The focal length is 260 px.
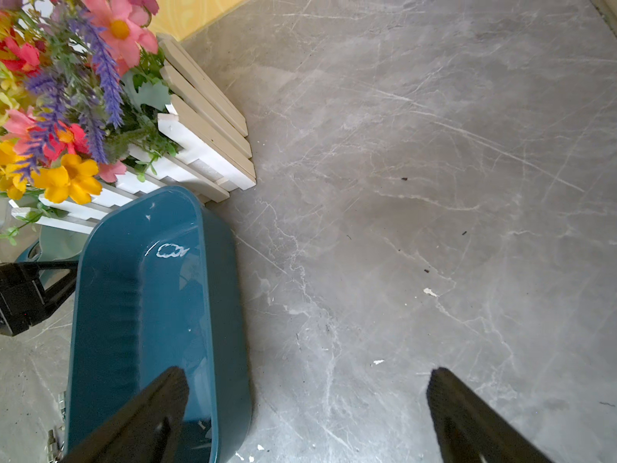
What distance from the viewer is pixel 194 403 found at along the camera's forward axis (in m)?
0.259

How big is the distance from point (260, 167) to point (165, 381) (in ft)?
0.814

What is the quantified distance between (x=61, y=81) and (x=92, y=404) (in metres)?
0.267

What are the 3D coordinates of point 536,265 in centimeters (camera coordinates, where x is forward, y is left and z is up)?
(19.6, -16.8, -2.3)

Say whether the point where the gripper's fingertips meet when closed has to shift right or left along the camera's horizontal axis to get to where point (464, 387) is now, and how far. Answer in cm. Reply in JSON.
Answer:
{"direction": "right", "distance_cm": 4.9}

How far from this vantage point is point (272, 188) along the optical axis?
0.292 meters

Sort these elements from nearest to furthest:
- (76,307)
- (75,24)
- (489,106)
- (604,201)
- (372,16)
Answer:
(75,24), (604,201), (489,106), (76,307), (372,16)

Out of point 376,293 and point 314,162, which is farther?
point 314,162

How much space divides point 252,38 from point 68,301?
43.8 centimetres

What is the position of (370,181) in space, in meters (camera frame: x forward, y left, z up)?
(0.255, -0.060, 0.045)

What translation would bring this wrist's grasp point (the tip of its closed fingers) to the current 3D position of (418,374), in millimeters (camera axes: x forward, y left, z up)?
(110, -87, -53)

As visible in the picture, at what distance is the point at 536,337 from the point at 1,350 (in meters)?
0.682

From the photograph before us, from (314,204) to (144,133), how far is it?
0.156 metres

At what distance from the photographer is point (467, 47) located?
9.93 inches

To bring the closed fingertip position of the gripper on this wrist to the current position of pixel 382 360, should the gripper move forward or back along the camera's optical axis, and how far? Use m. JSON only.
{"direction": "forward", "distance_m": 0.121}

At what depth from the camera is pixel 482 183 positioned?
0.724ft

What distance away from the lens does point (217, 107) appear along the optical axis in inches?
10.66

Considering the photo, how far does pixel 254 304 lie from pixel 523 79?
31.0cm

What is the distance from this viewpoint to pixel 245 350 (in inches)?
9.81

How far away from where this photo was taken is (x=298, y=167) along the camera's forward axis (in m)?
0.287

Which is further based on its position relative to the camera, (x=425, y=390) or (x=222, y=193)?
(x=222, y=193)

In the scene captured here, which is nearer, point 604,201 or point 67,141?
point 67,141

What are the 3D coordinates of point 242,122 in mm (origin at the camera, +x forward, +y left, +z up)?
(318, 80, 125)

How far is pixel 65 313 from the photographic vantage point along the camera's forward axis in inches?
14.39

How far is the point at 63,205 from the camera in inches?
9.61

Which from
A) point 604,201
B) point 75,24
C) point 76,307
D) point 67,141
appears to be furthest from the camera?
point 76,307

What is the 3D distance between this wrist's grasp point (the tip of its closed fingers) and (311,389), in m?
0.156
